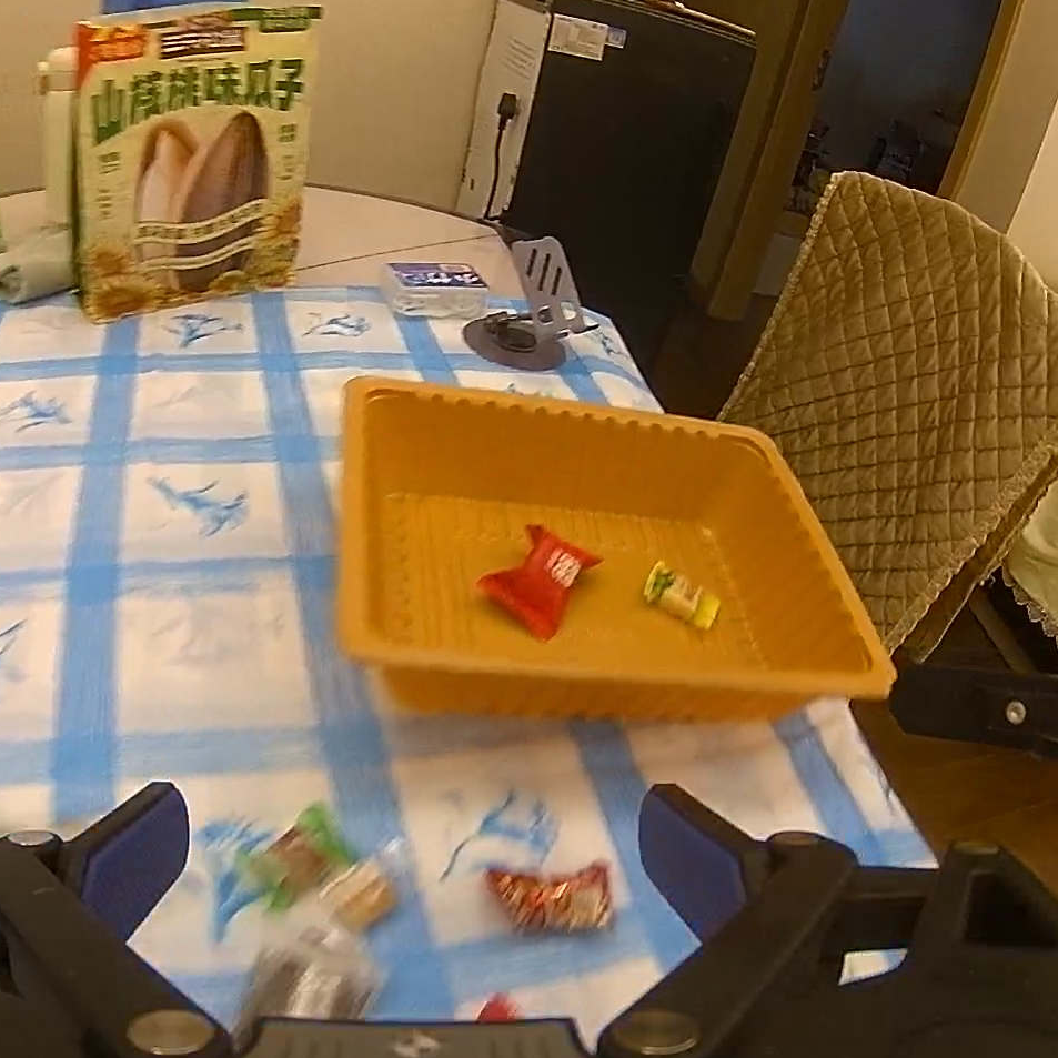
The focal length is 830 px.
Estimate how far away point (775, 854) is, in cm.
9.4
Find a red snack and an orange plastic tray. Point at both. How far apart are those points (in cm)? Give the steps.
Red snack: at (537, 590), depth ≈ 43.5 cm
Orange plastic tray: at (445, 470), depth ≈ 49.3 cm
Difference in the image plane ≈ 8.6 cm
Depth difference = 49.3 - 43.5 = 5.8 cm
Straight-line distance = sqrt(difference in the image plane^2 + depth difference^2) = sqrt(8.6^2 + 5.8^2) = 10.4 cm
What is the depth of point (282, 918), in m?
0.305
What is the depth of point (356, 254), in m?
0.761
